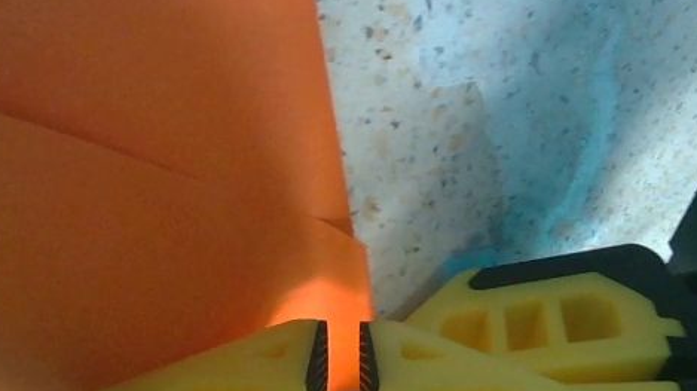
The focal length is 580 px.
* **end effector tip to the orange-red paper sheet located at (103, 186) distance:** 46 mm
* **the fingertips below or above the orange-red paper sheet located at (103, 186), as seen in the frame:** below
